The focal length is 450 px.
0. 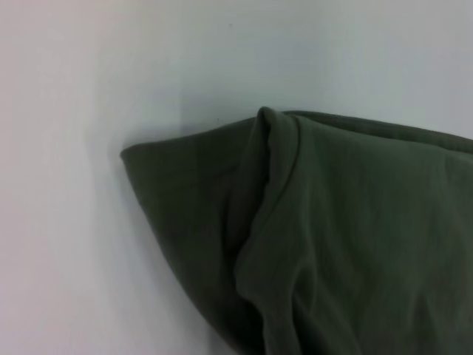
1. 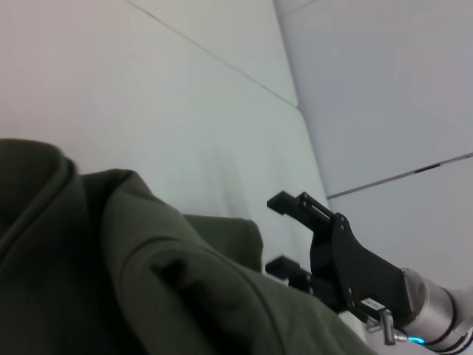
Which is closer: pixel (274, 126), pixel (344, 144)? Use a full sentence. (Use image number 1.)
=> Of the two, pixel (274, 126) and pixel (344, 144), the one nearest the camera is pixel (274, 126).
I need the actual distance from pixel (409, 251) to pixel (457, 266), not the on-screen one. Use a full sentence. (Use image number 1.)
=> The real-world distance between pixel (409, 251) and pixel (457, 266) is approximately 73 millimetres.
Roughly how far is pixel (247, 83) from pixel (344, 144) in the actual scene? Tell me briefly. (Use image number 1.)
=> From pixel (247, 83) to pixel (344, 144) it is 244 millimetres.
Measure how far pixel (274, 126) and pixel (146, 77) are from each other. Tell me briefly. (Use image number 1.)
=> The distance of pixel (274, 126) from pixel (146, 77) is about 310 millimetres.
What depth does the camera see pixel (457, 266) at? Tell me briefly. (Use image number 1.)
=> Measured from the camera, pixel (457, 266) is 708 millimetres away.
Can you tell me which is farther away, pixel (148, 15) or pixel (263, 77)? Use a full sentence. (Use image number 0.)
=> In terms of distance to the camera, between pixel (148, 15) and pixel (263, 77) the larger belongs to pixel (263, 77).
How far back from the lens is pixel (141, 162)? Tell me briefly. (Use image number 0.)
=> Measured from the camera, pixel (141, 162) is 173 millimetres away.
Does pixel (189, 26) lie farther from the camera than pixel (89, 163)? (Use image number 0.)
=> yep
